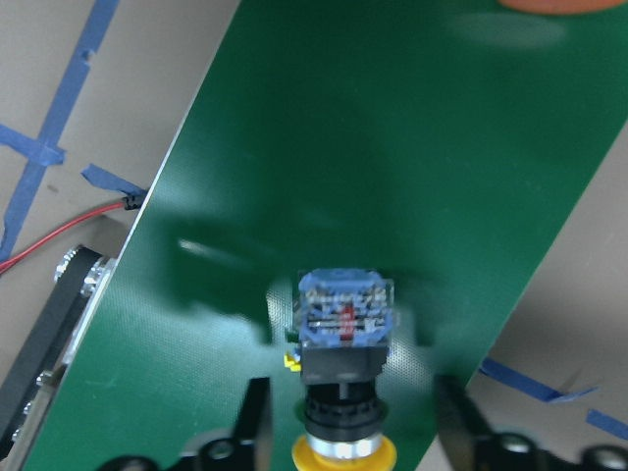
[request] Give me the depth of the surface at x=403, y=256. (Unit: cm)
[reply] 17.8 cm
[request] Estimate the camera's range to the surface at x=297, y=132. (Unit: cm)
[reply] 16.5 cm
[request] Between the surface at x=220, y=86 and the surface at x=424, y=270, what's the distance, in cm?
[reply] 10.3 cm
[request] How far are the surface at x=14, y=303 and the surface at x=497, y=354 from each other, in cm?
[reply] 27.4 cm
[request] For this image, determine the depth of the surface at x=497, y=354. (Unit: cm)
[reply] 27.2 cm
[request] In this photo, does the surface at x=6, y=445 lie less than 10 cm from the point the shot was taken from? Reply YES or NO.
[reply] NO
[request] Calculate the distance from the surface at x=403, y=256 to the surface at x=6, y=445. (Unit: cm)
[reply] 18.7 cm
[request] Which sits further from the lens, the surface at x=14, y=303 or the surface at x=220, y=86?
[reply] The surface at x=14, y=303
